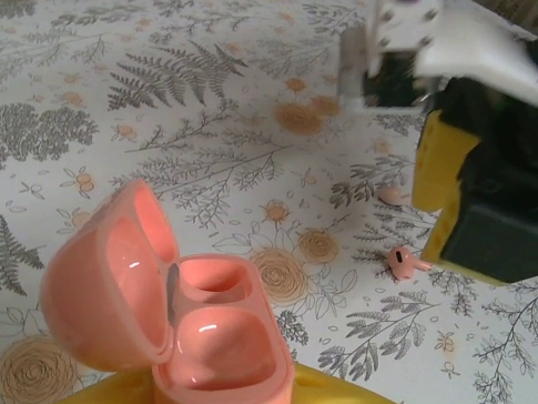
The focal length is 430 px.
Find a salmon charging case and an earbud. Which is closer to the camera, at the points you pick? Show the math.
Salmon charging case: pixel (127, 303), depth ≈ 6.3 cm
Earbud: pixel (403, 263), depth ≈ 28.2 cm
Depths: 6.3 < 28.2
Answer: salmon charging case
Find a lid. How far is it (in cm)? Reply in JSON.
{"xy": [104, 281], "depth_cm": 6.2}
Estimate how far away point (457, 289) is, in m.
0.291
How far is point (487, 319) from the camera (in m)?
0.279
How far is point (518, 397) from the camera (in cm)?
24.6
